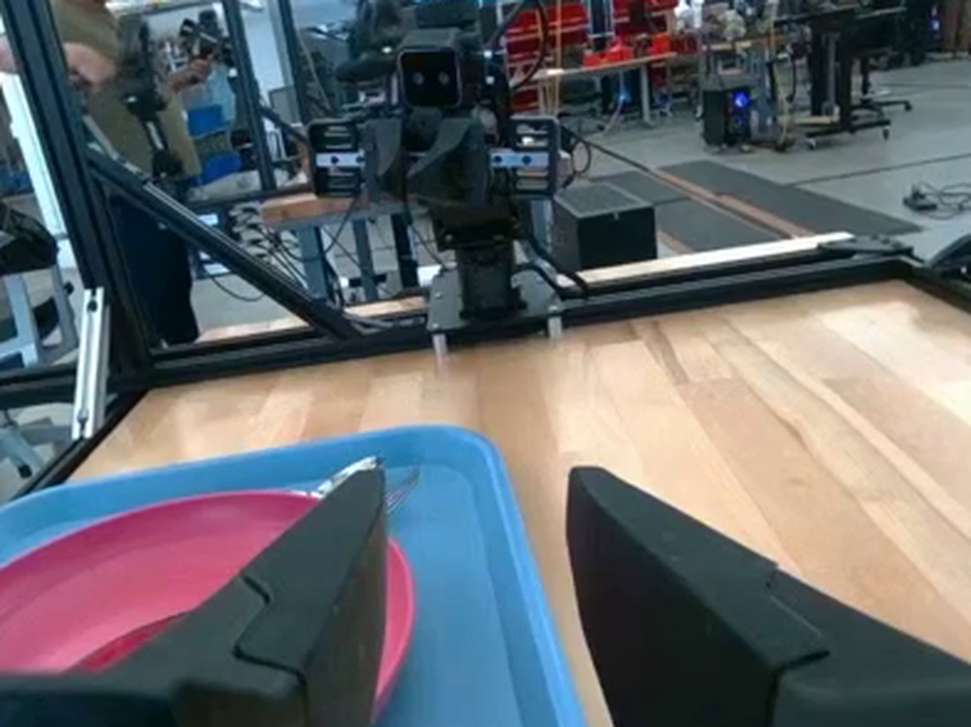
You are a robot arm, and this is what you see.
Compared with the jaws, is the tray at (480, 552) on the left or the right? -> Right.
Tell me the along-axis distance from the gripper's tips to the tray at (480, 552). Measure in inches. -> 11.0 in.
